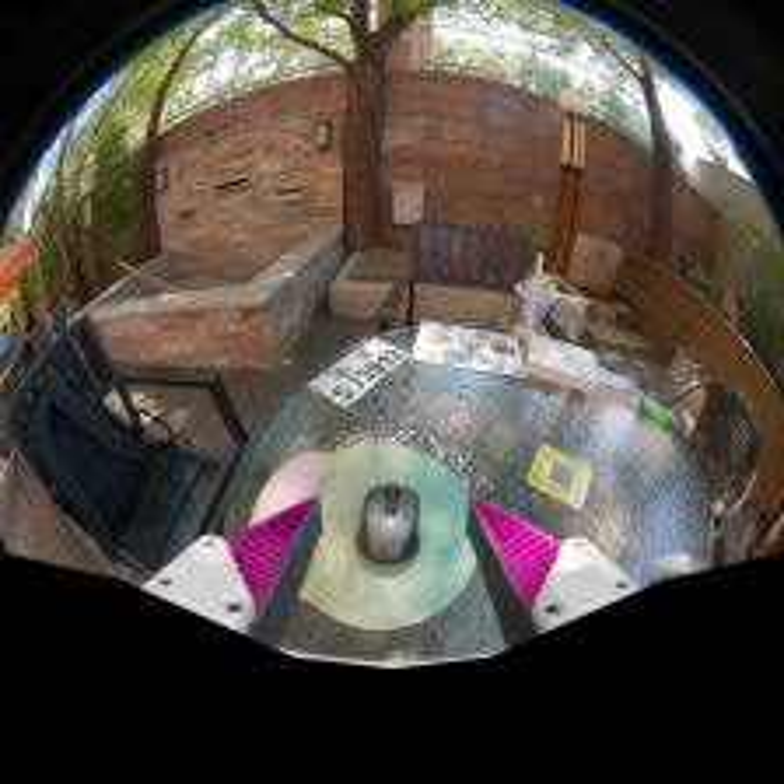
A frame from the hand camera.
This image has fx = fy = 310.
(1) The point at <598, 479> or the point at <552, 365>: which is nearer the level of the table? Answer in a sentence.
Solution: Of the point at <598, 479> and the point at <552, 365>, the point at <598, 479> is lower.
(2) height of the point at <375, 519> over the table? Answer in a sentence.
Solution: The point at <375, 519> is 1.6 inches above the table.
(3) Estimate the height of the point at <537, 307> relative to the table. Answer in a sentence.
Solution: Measured up from the table, the point at <537, 307> is at 3.4 inches.
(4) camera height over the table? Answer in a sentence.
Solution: The lens's height over the table is 12.2 inches.
